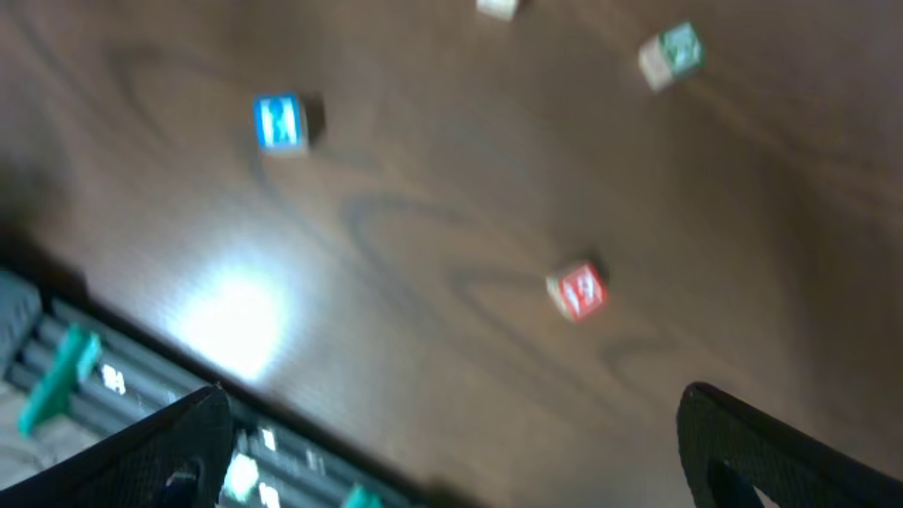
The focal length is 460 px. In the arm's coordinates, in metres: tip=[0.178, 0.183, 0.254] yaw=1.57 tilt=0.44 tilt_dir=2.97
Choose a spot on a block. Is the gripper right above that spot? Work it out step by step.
Block: at (280, 119)
Spot straight below the gripper: (422, 298)
Gap right in the picture ≈ -0.101 m
Gap up in the picture ≈ 0.130 m
Picture right, in the arm's axes = (cos(yaw), sin(yaw)) = (cos(1.57), sin(1.57)) = (0.001, 1.000)
Picture up, in the arm's axes = (-sin(yaw), cos(yaw)) = (-1.000, 0.001)
Move = gap right * picture right + gap up * picture up = -0.101 * (0.001, 1.000) + 0.130 * (-1.000, 0.001) = (-0.130, -0.101) m
Target = tip + move = (0.178, 0.183) + (-0.130, -0.101) = (0.048, 0.082) m
Distance to move = sqrt((-0.130)^2 + (-0.101)^2) = 0.165 m
Lined up (within 0.02 m)? 0.165 >= 0.02, so no
